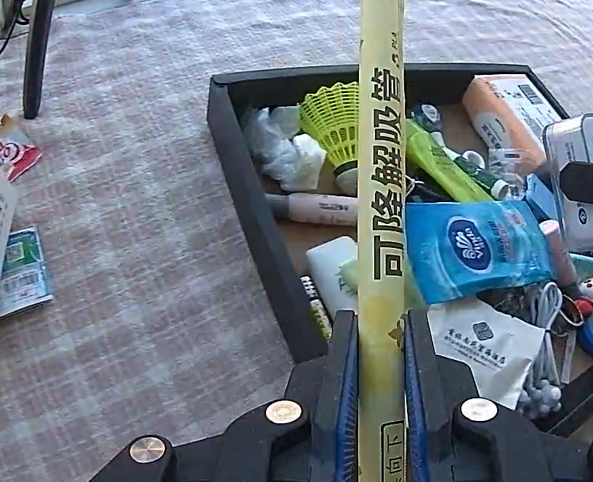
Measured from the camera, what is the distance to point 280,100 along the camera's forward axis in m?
0.325

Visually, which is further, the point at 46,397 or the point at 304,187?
the point at 304,187

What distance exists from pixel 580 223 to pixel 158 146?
0.284 m

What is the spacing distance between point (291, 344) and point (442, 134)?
0.243m

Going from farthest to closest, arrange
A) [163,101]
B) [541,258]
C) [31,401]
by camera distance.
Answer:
[163,101] → [541,258] → [31,401]

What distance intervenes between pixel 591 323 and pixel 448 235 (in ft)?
0.546

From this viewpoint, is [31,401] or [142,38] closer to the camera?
[31,401]

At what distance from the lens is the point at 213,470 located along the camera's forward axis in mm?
74

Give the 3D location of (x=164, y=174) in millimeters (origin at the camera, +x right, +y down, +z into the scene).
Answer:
(-96, -46, 310)

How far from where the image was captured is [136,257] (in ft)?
0.903

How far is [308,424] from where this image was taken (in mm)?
81

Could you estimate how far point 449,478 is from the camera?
66mm

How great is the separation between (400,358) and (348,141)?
0.234 meters

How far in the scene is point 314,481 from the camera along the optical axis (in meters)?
0.069

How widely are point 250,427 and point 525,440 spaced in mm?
50

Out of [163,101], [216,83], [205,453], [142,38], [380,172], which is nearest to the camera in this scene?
[205,453]

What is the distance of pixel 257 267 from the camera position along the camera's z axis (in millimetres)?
289

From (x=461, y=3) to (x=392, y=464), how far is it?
646 mm

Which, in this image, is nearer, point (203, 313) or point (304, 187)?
point (203, 313)

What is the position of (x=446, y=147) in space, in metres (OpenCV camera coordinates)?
(0.127, -0.080, 0.359)

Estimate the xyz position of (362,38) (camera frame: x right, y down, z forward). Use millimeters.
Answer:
(18, -61, 124)

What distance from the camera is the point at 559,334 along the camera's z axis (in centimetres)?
29.2

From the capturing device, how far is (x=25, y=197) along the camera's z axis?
0.904ft
